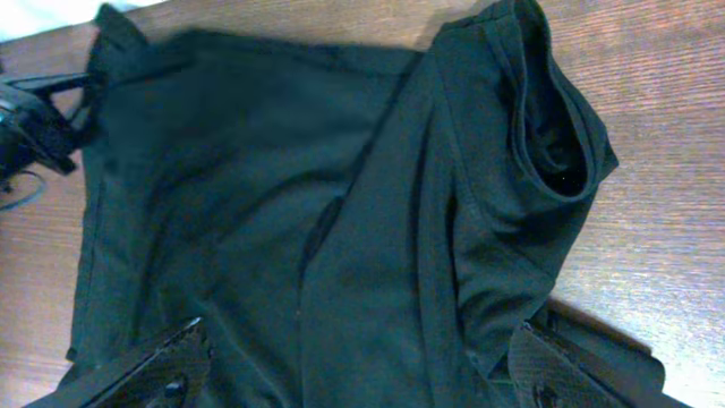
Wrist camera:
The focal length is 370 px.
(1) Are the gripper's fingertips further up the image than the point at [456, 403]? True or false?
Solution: true
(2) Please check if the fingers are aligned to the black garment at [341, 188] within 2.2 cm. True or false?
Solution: false
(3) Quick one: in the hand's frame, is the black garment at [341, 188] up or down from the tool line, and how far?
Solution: 4.5 cm down
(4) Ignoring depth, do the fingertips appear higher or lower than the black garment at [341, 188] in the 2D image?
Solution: lower
